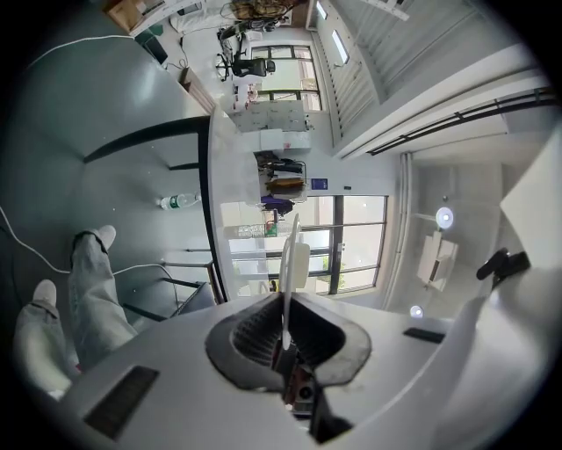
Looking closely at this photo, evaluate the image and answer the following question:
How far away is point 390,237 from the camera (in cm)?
365.3

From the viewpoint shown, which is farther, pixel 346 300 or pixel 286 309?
pixel 346 300

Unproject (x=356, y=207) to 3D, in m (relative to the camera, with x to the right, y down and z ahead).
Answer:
(2.250, -0.559, 3.742)

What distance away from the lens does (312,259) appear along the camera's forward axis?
404.4cm

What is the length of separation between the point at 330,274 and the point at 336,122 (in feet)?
14.98

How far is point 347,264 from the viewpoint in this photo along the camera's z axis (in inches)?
160.55

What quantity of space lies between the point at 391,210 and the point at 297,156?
3.42 metres

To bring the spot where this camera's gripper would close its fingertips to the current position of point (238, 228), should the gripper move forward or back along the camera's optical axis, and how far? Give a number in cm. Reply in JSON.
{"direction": "forward", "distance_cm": 33.6}

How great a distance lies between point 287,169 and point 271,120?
1306 mm

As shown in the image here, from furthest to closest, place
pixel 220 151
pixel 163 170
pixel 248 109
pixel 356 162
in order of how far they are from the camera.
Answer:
pixel 356 162
pixel 248 109
pixel 163 170
pixel 220 151

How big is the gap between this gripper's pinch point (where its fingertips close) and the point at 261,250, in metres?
0.72

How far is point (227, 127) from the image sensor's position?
1.149 feet

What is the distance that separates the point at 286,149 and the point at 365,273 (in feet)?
15.46

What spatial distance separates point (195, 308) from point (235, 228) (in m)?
0.50

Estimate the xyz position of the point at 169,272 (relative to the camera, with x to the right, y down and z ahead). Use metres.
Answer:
(-0.865, 0.357, 0.799)

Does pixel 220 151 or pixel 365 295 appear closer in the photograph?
pixel 220 151

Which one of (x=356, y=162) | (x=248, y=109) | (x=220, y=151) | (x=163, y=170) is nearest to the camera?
(x=220, y=151)

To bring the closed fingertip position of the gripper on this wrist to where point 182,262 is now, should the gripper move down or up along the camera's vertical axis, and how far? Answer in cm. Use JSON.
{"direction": "down", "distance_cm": 26.2}

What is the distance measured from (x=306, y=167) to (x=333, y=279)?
11.596ft

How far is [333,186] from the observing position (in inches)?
135.76

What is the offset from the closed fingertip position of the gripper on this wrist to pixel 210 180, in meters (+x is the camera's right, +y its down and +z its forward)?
(-0.170, -0.156, 0.158)

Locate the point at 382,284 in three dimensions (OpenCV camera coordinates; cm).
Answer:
(353.0, 206.2, 382.1)

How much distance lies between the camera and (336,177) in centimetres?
338.8

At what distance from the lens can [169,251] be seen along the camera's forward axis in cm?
84.6

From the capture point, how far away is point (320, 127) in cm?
306.3

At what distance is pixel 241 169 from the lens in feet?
1.67

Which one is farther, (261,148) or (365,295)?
(365,295)
